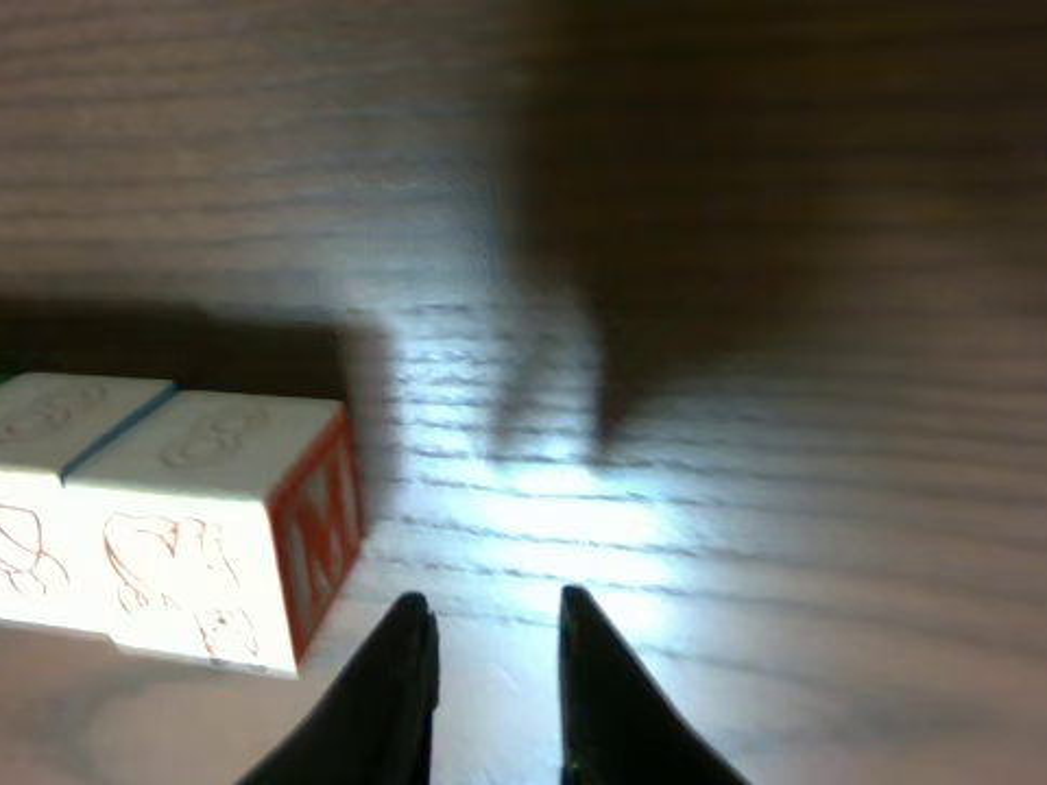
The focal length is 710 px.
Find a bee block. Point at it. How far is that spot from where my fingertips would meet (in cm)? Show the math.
Where the fingertips would meet: pixel (478, 649), depth ≈ 9.5 cm
Bee block: pixel (217, 504), depth ≈ 9.1 cm
Ahead = object depth - fingertip depth = 9.1 - 9.5 = -0.4 cm
Right of the fingertips ≈ -3.4 cm
Down from the fingertips ≈ -2.0 cm
Distance = √(ahead² + right² + down²) = √((-0.4)² + (-3.4)² + (-2.0)²) = 4.0 cm
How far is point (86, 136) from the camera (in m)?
0.104
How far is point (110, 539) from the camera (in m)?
0.096
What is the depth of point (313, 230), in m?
0.103
